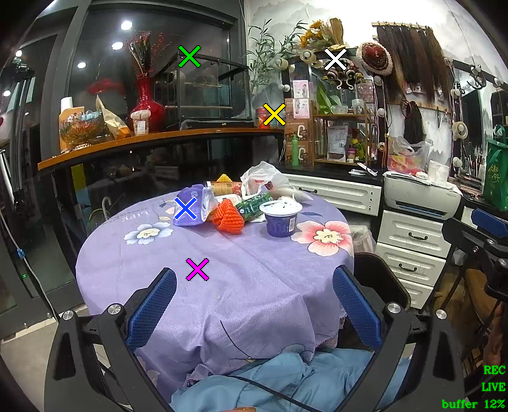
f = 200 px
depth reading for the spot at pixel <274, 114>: 132.8 cm
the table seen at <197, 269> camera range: 31.3 cm
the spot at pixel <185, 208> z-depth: 49.4 cm
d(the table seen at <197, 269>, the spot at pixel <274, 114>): 133.8 cm
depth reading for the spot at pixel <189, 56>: 82.3 cm
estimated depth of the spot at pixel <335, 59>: 81.3 cm
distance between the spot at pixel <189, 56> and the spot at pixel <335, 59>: 86.3 cm
